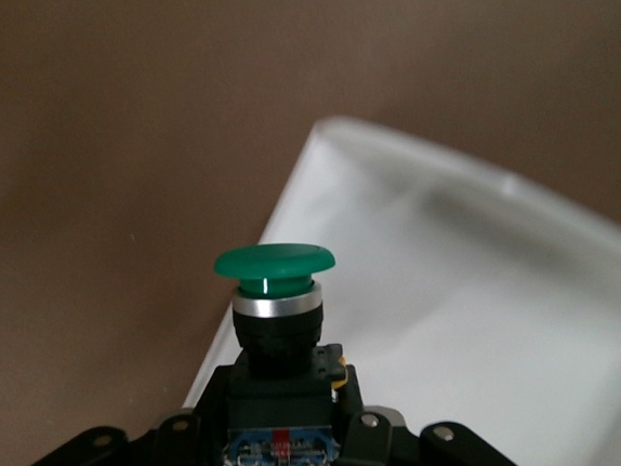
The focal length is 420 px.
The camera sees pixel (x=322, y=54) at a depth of 10.9 inches.
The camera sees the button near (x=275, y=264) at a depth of 5.0 inches.
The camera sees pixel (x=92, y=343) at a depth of 11.3 inches.
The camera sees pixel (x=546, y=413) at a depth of 10.9 inches.
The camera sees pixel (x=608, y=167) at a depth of 11.5 inches.
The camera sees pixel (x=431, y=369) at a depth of 11.1 inches.
